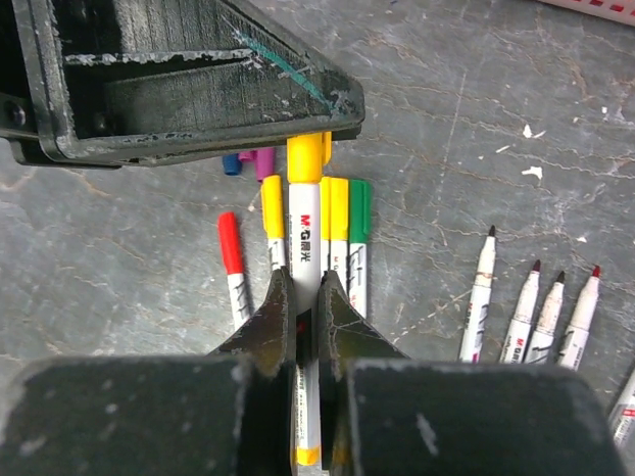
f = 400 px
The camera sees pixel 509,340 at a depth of 8.5 inches.
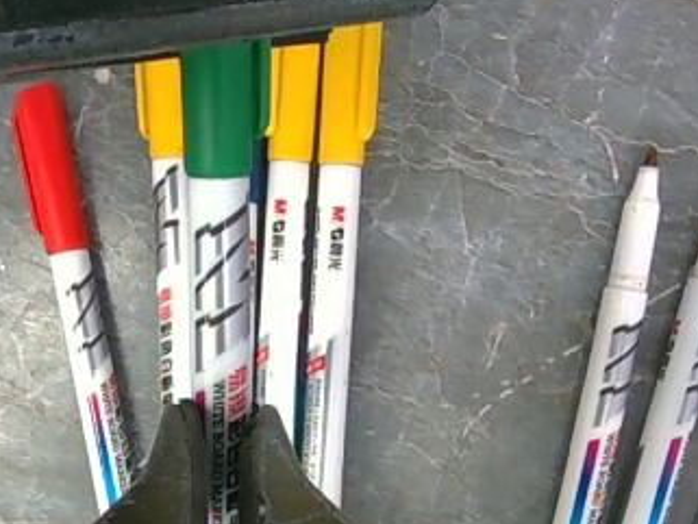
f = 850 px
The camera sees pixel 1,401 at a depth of 8.3 inches.
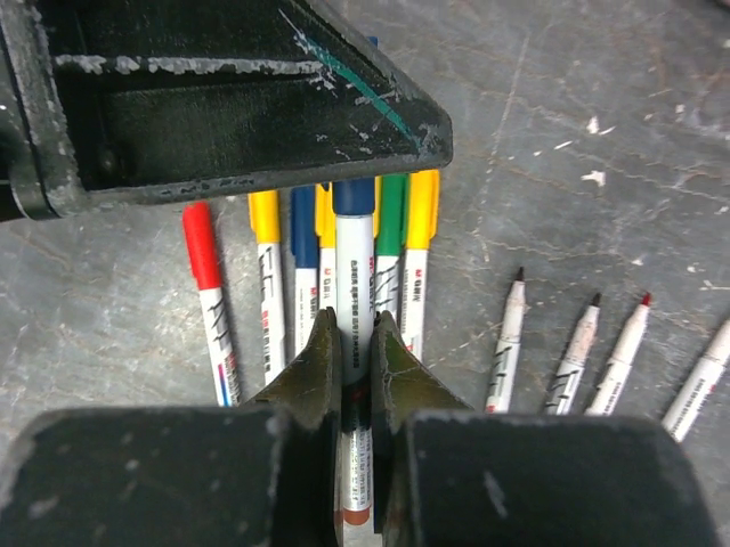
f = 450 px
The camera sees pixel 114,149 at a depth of 3.2 inches.
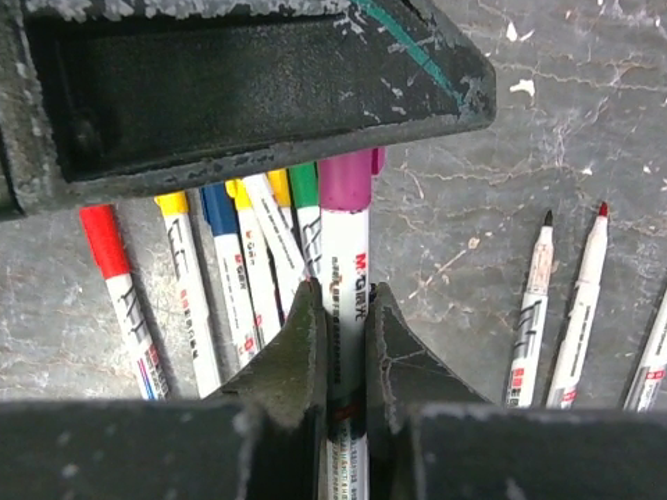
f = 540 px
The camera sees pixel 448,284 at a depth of 9.2 inches.
